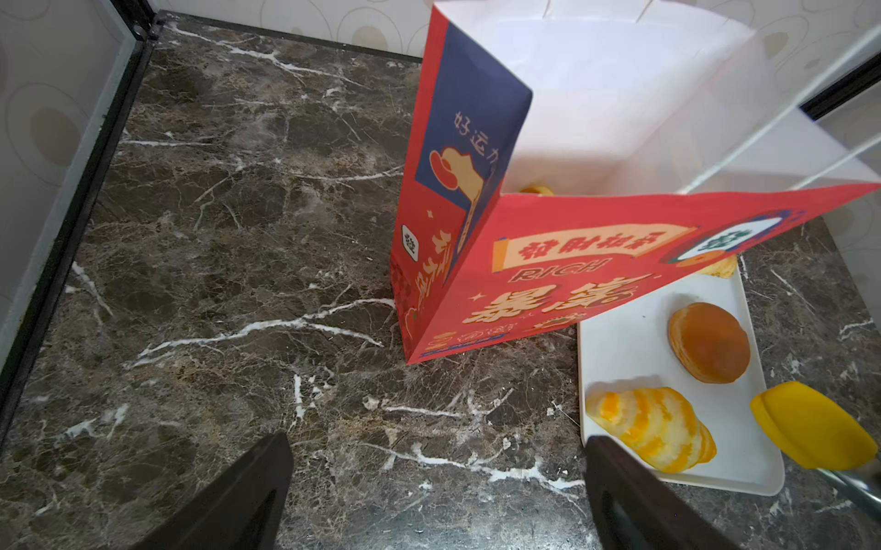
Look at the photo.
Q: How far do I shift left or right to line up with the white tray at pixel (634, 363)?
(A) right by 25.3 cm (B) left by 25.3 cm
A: A
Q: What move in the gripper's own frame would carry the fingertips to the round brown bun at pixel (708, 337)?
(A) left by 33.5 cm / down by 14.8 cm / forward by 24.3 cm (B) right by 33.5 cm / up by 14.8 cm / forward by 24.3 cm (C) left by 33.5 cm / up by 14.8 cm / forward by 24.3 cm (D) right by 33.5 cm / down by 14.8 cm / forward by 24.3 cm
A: D
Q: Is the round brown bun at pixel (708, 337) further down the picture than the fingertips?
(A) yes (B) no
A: B
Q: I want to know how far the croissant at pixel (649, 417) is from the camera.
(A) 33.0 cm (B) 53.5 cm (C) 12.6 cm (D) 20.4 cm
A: A
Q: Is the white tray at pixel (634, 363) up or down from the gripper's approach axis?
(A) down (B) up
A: A
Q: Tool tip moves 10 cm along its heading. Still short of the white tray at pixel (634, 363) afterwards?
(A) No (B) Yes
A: B
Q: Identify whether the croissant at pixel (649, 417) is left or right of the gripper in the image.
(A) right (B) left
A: A
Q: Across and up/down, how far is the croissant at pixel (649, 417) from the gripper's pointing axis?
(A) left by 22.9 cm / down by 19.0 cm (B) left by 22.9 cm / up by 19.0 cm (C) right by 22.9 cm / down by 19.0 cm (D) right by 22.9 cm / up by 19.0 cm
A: C
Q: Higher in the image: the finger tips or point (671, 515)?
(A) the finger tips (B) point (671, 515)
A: A
